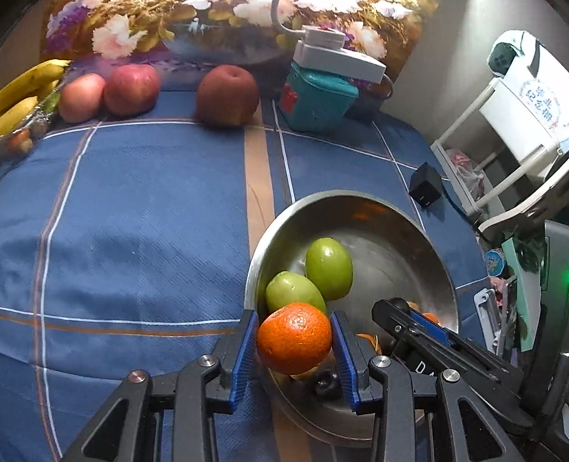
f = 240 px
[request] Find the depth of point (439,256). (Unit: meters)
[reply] 0.227 meters
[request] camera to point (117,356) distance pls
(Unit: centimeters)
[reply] 11.9 centimeters
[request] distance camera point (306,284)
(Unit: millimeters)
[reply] 157 millimeters
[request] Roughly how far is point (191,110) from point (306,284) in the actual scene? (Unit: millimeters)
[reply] 249 millimeters
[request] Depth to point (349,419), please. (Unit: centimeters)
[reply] 13.7 centimeters
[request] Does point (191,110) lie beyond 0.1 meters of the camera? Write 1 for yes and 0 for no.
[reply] 1
